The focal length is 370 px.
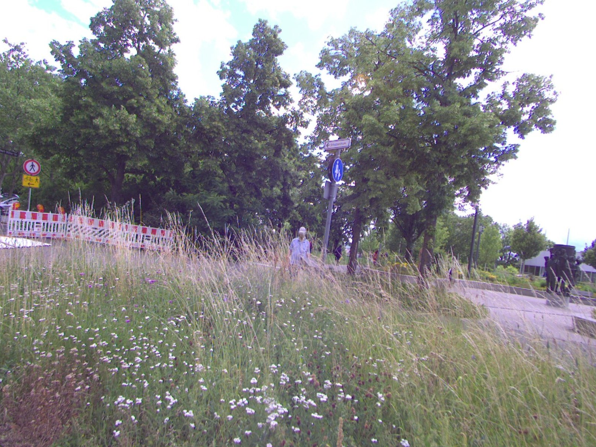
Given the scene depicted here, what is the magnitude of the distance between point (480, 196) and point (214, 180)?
38.9 ft

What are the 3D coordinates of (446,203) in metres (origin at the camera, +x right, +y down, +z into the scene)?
(4.63, -0.59, 11.78)

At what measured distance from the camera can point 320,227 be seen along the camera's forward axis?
46173 mm

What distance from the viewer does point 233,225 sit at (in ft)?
54.2

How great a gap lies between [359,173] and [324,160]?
5.44 m

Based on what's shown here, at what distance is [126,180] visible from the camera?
21524 mm

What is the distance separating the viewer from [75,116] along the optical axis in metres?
15.3

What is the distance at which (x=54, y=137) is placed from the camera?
50.4 ft

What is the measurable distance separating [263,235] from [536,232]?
25.2 metres

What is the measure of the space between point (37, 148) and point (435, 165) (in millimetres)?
15927

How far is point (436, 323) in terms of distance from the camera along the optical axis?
6345 millimetres

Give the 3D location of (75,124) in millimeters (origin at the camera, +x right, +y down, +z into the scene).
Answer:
(-9396, -4022, 15098)

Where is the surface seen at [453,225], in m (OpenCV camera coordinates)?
(30.57, 0.48, 74.13)

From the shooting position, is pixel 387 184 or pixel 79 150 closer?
pixel 387 184

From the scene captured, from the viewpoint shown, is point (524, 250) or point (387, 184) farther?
point (524, 250)

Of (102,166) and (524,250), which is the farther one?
(524,250)

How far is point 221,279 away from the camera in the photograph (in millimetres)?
5854

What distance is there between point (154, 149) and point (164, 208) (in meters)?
2.71

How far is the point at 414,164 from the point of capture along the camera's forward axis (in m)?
12.3

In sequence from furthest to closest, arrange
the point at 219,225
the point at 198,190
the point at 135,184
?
the point at 135,184 > the point at 198,190 > the point at 219,225

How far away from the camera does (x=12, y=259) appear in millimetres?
4757

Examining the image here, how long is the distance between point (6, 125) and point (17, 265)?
108ft

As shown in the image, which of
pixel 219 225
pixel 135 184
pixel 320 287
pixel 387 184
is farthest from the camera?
pixel 135 184
